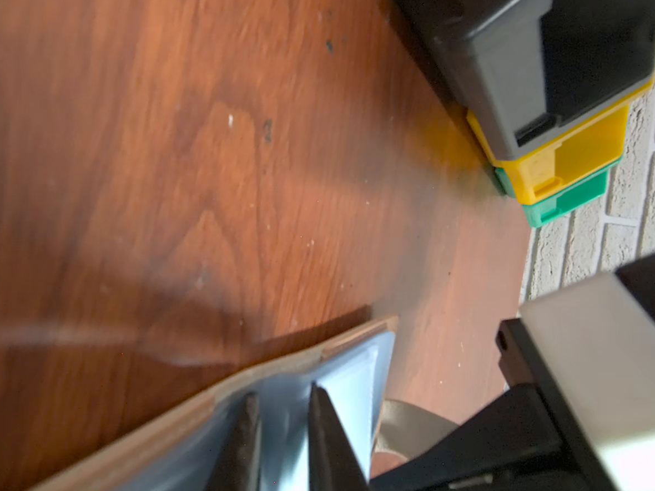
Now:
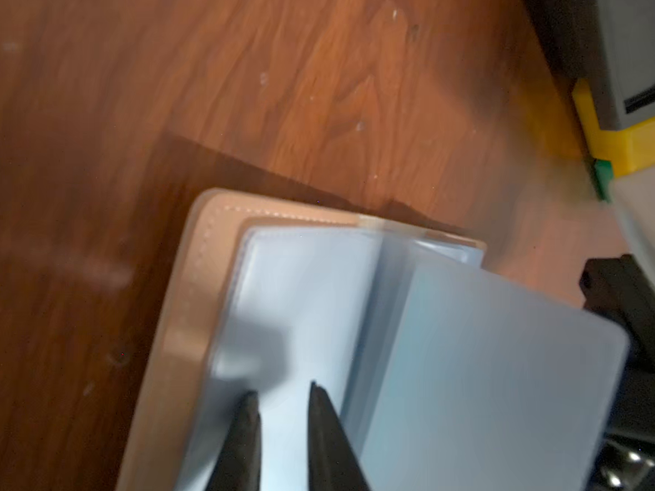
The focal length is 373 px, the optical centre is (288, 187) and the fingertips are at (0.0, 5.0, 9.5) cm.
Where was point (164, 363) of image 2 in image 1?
out of view
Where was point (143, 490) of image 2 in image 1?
out of view
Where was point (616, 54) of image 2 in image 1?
[503, 100]
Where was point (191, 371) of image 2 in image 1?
out of view
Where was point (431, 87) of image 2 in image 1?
[303, 183]
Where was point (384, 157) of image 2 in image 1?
[249, 293]
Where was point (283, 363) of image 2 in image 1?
out of view
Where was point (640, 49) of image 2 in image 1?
[525, 91]
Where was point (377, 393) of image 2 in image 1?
out of view
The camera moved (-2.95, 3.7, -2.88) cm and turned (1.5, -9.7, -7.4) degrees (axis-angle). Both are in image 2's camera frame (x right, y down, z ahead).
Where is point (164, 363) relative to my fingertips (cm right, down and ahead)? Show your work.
Match in image 1: out of view, so can't triangulate
Estimated depth ≈ 7.9 cm
Right of the camera ≈ -2.7 cm
Down from the camera ≈ 3.5 cm
From the fingertips = (right, down, depth) − fingertips = (-2.7, 3.5, 7.9) − (0.0, 5.0, 9.5) = (-2.7, -1.5, -1.6) cm
Is that point where the fingertips would close? no
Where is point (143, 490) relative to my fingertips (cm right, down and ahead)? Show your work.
Match in image 1: out of view, so can't triangulate
Estimated depth ≈ 8.2 cm
Right of the camera ≈ -3.2 cm
Down from the camera ≈ 6.2 cm
From the fingertips = (right, down, depth) − fingertips = (-3.2, 6.2, 8.2) − (0.0, 5.0, 9.5) = (-3.2, 1.2, -1.3) cm
Is that point where the fingertips would close? maybe
